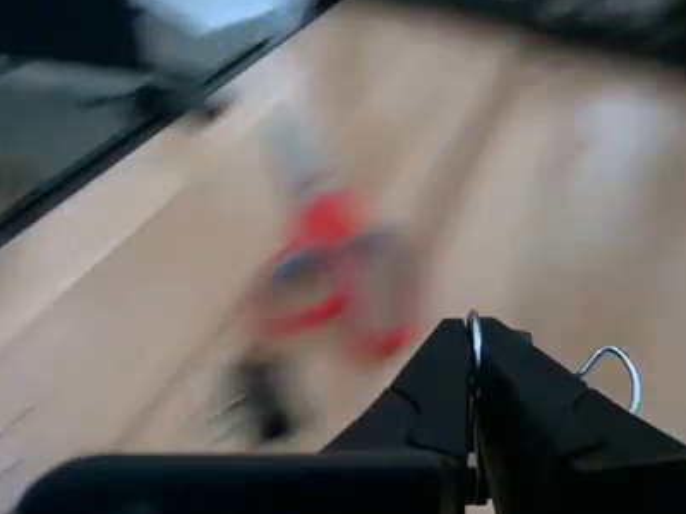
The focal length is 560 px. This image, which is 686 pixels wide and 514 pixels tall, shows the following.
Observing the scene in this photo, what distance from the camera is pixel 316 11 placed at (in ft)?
1.576

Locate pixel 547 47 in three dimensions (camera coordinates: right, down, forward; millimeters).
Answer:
(174, -179, 449)

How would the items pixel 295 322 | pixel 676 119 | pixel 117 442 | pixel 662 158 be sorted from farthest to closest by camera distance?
pixel 676 119 > pixel 662 158 > pixel 295 322 > pixel 117 442

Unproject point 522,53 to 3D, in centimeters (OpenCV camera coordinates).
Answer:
(14.7, -16.7, 43.7)

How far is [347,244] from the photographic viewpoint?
0.261m

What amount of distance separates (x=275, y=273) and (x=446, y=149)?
0.489 ft

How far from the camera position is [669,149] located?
1.122 ft

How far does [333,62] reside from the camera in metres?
0.415

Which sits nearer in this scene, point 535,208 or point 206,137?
point 535,208

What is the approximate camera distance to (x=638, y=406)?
209 mm

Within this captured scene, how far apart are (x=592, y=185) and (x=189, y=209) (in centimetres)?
22.5

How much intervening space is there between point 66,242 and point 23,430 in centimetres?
9.7

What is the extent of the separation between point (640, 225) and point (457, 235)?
0.105 m

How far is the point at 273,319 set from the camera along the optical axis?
0.780ft

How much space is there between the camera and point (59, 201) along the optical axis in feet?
0.971

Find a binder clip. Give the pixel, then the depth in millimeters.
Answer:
(616, 379), 219 millimeters

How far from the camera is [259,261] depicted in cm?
26.6

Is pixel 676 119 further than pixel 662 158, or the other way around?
pixel 676 119
